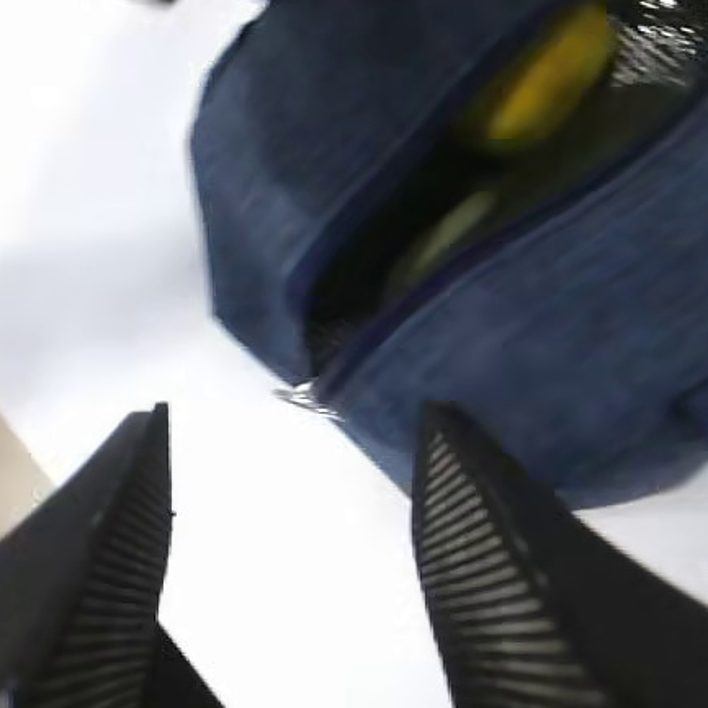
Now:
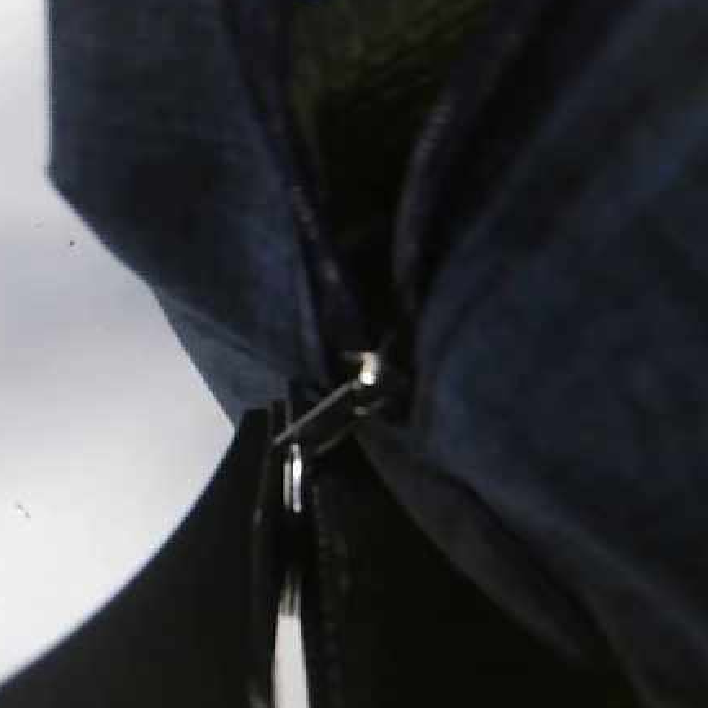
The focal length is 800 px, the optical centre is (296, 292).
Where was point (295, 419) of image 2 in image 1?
on the gripper
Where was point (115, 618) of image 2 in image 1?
on the gripper
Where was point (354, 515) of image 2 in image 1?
on the gripper
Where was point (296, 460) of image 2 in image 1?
moved
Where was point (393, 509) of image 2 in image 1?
on the gripper
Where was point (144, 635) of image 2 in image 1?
on the gripper
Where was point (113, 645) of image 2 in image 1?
on the gripper
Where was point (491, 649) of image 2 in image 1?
on the gripper
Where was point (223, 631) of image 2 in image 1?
on the gripper
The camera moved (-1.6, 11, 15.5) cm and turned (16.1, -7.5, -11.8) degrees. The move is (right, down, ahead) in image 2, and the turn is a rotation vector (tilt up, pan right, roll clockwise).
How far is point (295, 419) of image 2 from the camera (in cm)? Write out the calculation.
Same point in image 1: it moves with the camera, so can't triangulate
Depth by eye ~ 10.9 cm
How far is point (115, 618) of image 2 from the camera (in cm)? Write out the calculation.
Same point in image 1: it moves with the camera, so can't triangulate
Depth by eye ~ 6.8 cm
